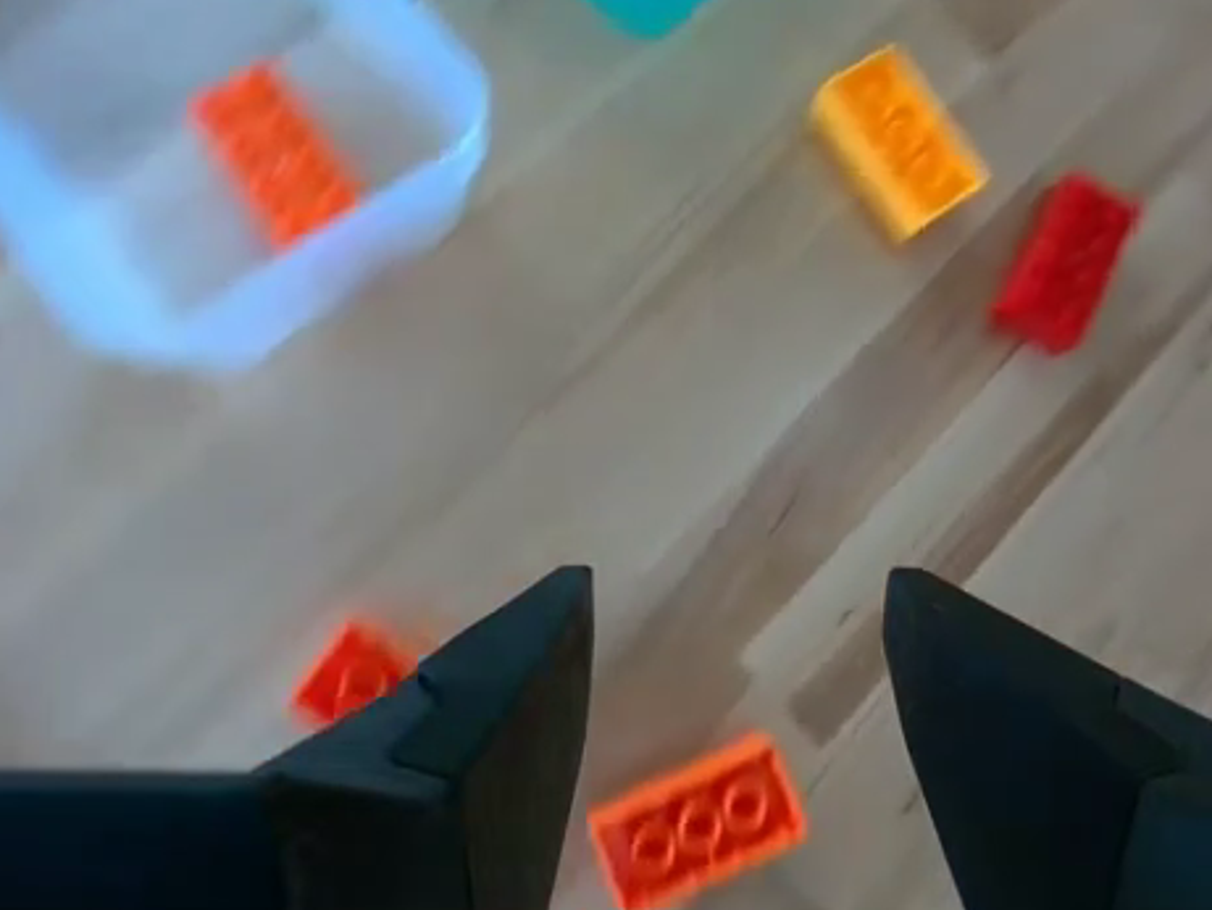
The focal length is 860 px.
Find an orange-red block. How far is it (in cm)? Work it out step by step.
Pixel: (698, 829)
Edge pixels: (604, 870), (789, 780)
Span in the image = sqrt((789 - 604)^2 + (870 - 780)^2) = 206 px
Real span: about 6.5 cm
Distance from the camera = focal length * real span / span in the image = 860 * 6.5 / 206 = 27.1 cm
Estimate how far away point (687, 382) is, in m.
0.309
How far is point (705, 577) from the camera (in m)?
0.301
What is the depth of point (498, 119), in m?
0.312
